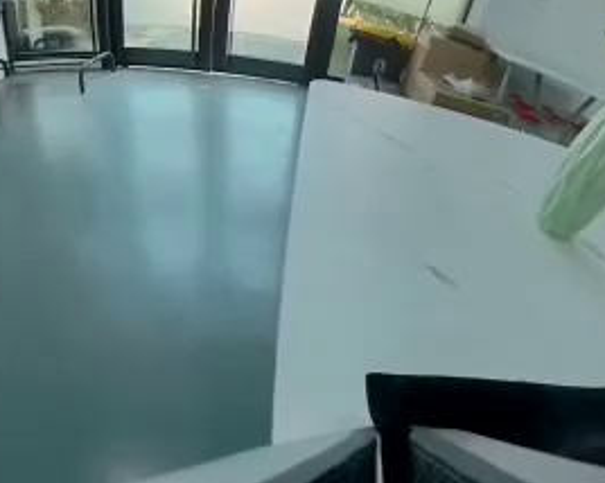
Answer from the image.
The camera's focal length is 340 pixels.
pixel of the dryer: no dryer visible
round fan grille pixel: not in this picture
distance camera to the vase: 0.201 meters
